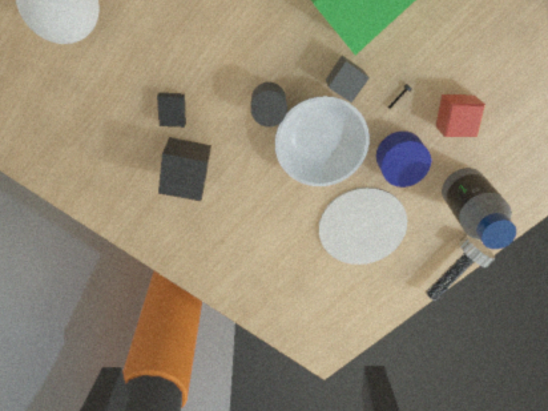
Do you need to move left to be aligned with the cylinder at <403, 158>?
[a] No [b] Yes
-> [a] No
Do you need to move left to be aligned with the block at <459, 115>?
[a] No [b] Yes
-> [a] No
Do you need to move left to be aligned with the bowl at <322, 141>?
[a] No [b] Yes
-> [a] No
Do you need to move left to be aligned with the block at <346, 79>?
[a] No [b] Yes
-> [a] No
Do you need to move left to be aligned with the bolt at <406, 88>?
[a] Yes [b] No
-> [b] No
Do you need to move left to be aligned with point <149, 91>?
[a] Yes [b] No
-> [a] Yes
